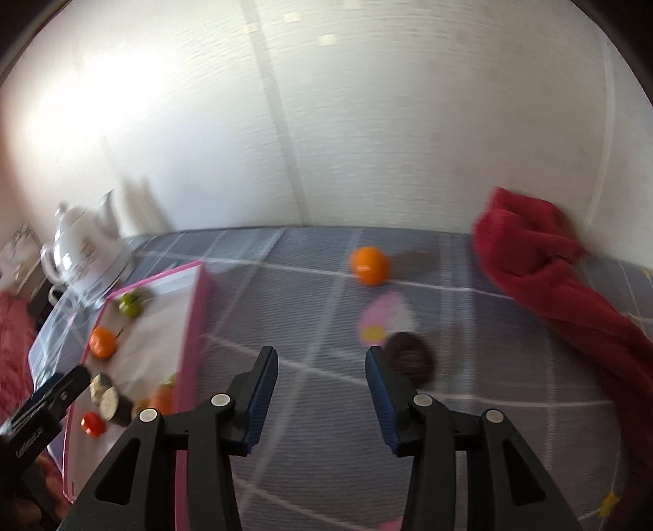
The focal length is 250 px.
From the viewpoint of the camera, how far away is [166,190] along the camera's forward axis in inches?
13.96

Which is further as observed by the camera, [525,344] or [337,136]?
[337,136]

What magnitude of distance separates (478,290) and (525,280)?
56 millimetres

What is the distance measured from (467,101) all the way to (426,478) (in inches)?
10.73

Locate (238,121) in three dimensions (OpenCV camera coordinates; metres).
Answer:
(-0.099, -0.196, 0.242)

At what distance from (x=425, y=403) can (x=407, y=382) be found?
14 mm

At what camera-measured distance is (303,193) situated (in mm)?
301

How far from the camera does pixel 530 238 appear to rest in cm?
14.7

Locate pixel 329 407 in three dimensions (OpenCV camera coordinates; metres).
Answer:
(0.006, 0.087, 0.165)

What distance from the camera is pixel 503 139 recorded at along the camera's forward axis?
169mm

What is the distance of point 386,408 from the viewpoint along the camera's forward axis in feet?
0.26

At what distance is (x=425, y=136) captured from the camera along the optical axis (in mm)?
203

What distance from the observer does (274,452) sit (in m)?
0.15

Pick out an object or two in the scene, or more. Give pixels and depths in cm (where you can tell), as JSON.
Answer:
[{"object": "red cloth", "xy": [543, 278]}, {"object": "dark fruit", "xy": [410, 362], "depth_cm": 15.5}, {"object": "tray", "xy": [192, 327], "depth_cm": 21.2}, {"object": "small orange", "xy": [369, 264], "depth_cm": 22.0}]

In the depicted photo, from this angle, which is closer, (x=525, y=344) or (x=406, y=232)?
(x=525, y=344)

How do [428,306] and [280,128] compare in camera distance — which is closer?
[428,306]

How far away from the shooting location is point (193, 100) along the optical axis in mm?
225

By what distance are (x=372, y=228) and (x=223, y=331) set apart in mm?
208
